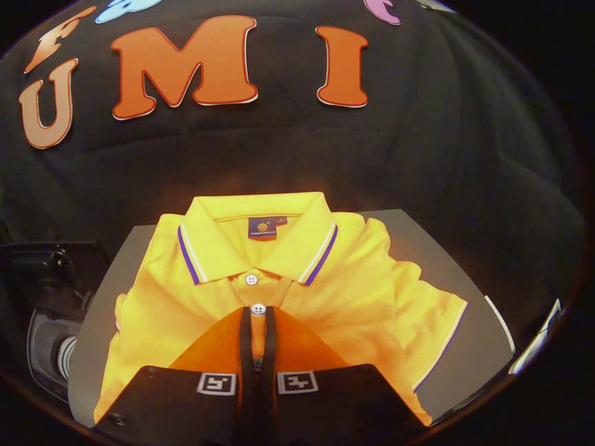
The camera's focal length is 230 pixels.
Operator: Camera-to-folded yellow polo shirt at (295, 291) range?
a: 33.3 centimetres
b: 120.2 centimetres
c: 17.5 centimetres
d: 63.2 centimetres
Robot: c: 17.5 centimetres
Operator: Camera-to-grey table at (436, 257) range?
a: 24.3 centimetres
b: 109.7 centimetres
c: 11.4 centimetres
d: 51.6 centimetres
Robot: a: 24.3 centimetres
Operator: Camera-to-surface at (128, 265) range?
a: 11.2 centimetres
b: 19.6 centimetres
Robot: b: 19.6 centimetres
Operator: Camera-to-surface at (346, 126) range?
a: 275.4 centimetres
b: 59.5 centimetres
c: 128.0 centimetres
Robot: b: 59.5 centimetres
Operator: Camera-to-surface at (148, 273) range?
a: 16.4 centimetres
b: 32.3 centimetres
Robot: a: 16.4 centimetres
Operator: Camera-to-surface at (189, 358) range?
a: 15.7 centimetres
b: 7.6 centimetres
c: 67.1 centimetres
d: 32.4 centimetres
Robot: b: 7.6 centimetres
